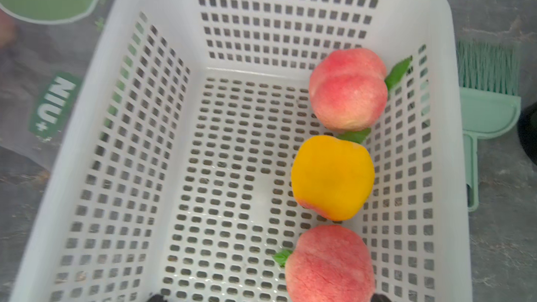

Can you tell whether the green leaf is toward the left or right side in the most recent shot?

Right.

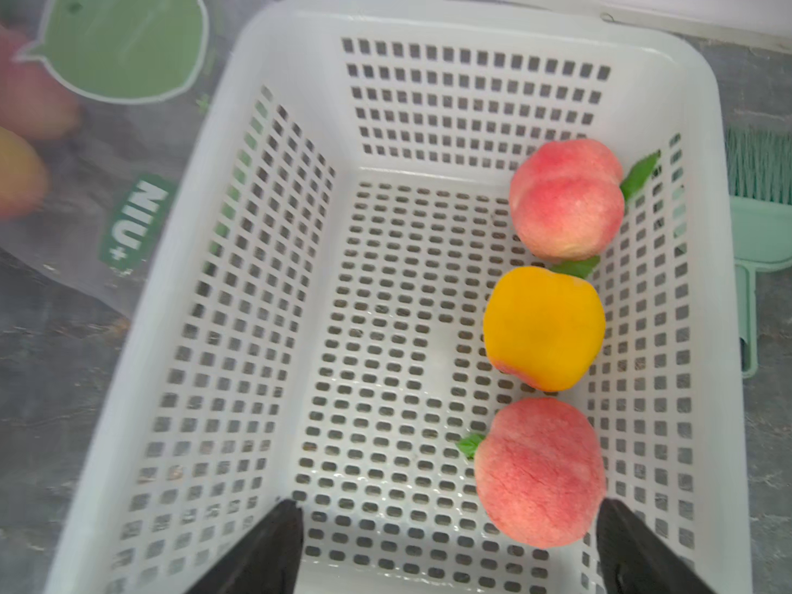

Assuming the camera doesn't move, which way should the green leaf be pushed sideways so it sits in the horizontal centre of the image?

Left.

